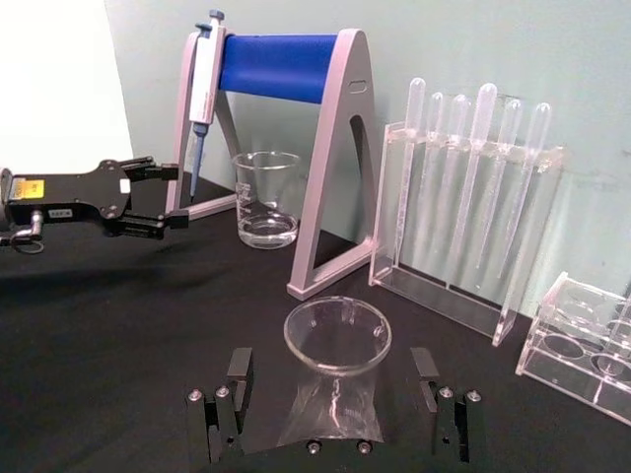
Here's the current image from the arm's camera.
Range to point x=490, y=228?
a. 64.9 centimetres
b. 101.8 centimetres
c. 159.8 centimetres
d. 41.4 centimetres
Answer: d
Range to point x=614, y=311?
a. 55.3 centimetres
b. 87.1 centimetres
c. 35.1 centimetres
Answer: c
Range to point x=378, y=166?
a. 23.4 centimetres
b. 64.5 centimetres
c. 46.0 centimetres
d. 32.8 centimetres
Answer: c
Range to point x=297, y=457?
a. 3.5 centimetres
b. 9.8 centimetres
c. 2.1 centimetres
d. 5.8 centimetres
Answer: b
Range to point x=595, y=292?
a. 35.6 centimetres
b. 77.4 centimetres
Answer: a
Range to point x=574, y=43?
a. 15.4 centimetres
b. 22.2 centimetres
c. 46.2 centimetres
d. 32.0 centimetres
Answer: d
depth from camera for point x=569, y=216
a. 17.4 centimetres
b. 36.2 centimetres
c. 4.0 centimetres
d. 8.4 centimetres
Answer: b
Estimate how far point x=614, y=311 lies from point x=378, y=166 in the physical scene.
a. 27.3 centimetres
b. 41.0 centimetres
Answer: a
